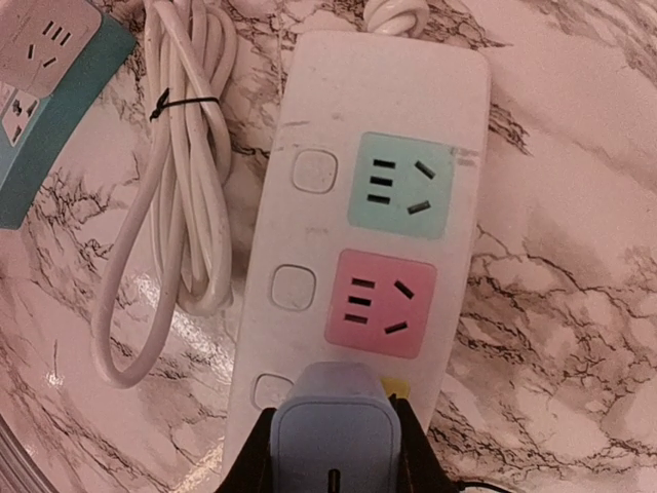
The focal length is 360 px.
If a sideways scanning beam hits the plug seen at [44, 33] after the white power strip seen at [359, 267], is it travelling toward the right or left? left
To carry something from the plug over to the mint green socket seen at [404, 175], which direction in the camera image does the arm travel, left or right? right
